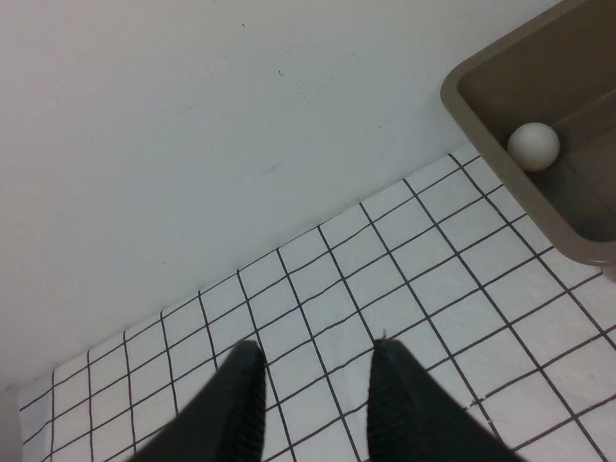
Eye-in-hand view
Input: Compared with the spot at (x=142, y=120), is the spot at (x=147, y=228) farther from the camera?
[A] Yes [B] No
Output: A
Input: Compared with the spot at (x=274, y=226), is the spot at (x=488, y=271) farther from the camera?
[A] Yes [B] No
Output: B
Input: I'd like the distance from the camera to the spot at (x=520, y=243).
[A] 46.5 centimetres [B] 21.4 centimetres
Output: A
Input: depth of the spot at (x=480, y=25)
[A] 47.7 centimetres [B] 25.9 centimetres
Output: A
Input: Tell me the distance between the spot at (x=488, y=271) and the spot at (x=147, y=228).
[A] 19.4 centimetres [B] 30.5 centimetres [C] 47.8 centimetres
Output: B
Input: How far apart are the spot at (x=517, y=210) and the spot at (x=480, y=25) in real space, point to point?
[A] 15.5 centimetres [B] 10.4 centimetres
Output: A
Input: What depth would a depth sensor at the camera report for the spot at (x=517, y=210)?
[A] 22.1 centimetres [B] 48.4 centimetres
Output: B
